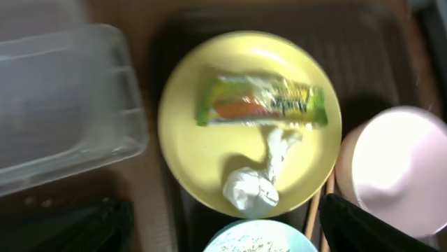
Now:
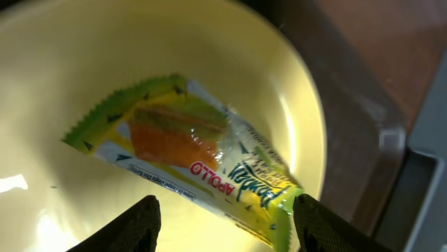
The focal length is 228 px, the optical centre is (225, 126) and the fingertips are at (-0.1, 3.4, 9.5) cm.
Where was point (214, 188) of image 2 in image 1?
[268, 117]
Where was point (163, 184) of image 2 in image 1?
[245, 124]
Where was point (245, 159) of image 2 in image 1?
[272, 94]
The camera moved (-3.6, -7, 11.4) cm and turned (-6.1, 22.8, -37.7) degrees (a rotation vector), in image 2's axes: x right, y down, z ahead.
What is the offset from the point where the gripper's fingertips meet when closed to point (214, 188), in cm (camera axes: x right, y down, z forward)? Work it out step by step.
Match in image 1: (268, 117)
Lens distortion: small
Without the rotation = (268, 117) rotated by (6.1, -22.8, 37.7) degrees = (187, 93)
Parallax in y = 93 - 188 = -95 px
Pixels from centre = 93 - 126 = -33 px
Depth = (focal length · move down - pixels from centre · move ahead) / parallax = (228 · (-7) - (-33) · 11.4) / (-95) = (-1596 - (-376.2)) / (-95) = -1219.8 / (-95) = 12.8 cm
Right of the camera = (x - centre x) · depth / focal length = (214 - 225) · 12.8 / 228 = -0.6 cm
Down from the camera = (y - centre y) · depth / focal length = (188 - 126) · 12.8 / 228 = 3.5 cm
Offset = (right, down, depth) - fingertips = (-0.6, 3.5, 12.8) - (-0.1, 3.4, 9.5) = (-0.5, 0.1, 3.3) cm
Is that point where the fingertips would close? no
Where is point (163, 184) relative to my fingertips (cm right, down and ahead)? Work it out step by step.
Match in image 1: (245, 124)
Lens distortion: small
Without the rotation = (245, 124) rotated by (6.1, -22.8, 37.7) degrees = (163, 84)
Parallax in y = 84 - 184 = -100 px
Pixels from centre = 84 - 126 = -42 px
Depth = (focal length · move down - pixels from centre · move ahead) / parallax = (228 · (-7) - (-42) · 11.4) / (-100) = (-1596 - (-478.8)) / (-100) = -1117.2 / (-100) = 11.2 cm
Right of the camera = (x - centre x) · depth / focal length = (163 - 225) · 11.2 / 228 = -3.0 cm
Down from the camera = (y - centre y) · depth / focal length = (184 - 126) · 11.2 / 228 = 2.8 cm
Offset = (right, down, depth) - fingertips = (-3.0, 2.8, 11.2) - (-0.1, 3.4, 9.5) = (-2.9, -0.6, 1.7) cm
Is that point where the fingertips would close? no
